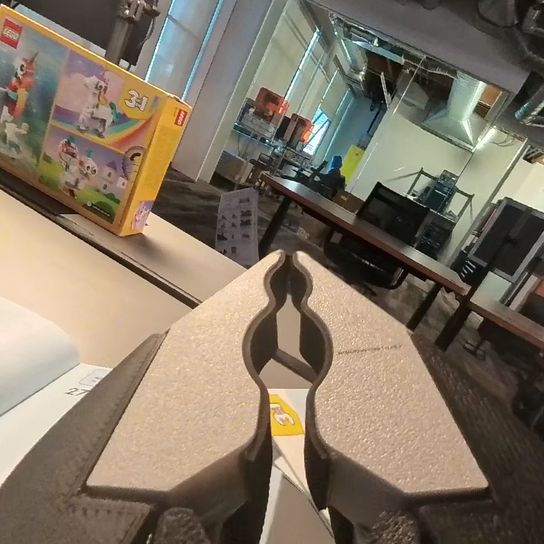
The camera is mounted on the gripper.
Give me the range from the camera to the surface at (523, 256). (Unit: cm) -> Depth: 174.0cm.
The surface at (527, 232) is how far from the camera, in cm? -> About 174.3cm from the camera.
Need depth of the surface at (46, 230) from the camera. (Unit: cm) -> 36.9cm from the camera.
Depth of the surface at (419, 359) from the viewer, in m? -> 0.086m, roughly.
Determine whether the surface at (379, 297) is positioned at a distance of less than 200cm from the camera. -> no
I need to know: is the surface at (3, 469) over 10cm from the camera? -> yes
